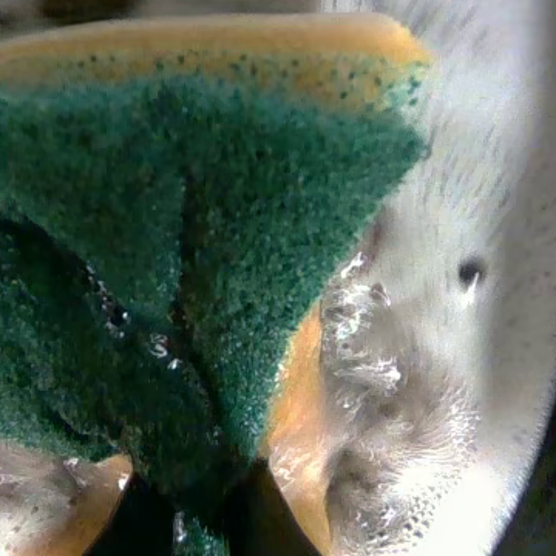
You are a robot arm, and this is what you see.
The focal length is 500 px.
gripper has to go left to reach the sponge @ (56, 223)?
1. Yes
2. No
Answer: 1
